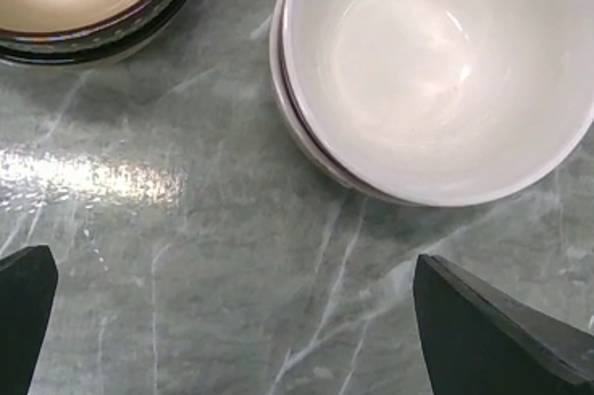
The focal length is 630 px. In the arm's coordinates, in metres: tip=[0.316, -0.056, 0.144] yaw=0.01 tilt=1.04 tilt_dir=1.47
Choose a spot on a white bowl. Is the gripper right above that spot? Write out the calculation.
White bowl: at (447, 37)
Spot straight below the gripper: (192, 274)
Offset right in the picture ≈ 0.099 m
Offset up in the picture ≈ 0.098 m
Picture right, in the arm's axes = (cos(yaw), sin(yaw)) = (cos(0.01), sin(0.01)) = (1.000, 0.010)
Picture up, in the arm's axes = (-sin(yaw), cos(yaw)) = (-0.010, 1.000)
Move = offset right × picture right + offset up × picture up = 0.099 × (1.000, 0.010) + 0.098 × (-0.010, 1.000) = (0.098, 0.099) m
Goal = tip + move = (0.316, -0.056) + (0.098, 0.099) = (0.414, 0.043) m
Distance to move = √(0.098² + 0.099²) = 0.139 m
Lined up (within 0.02 m)? 0.139 ≥ 0.02, so no
